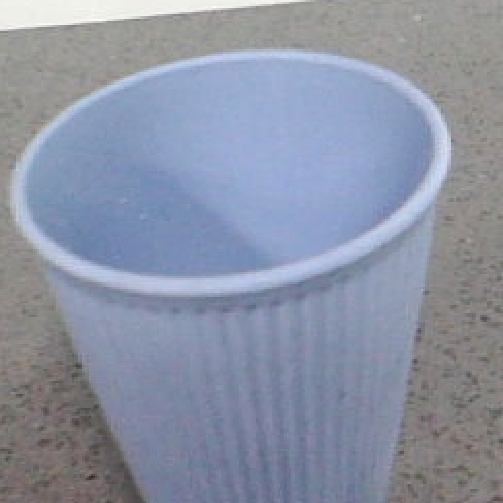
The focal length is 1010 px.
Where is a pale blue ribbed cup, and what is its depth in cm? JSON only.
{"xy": [223, 211], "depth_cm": 23.4}
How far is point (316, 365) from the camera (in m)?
0.18
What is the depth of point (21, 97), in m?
0.46
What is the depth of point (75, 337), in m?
0.19
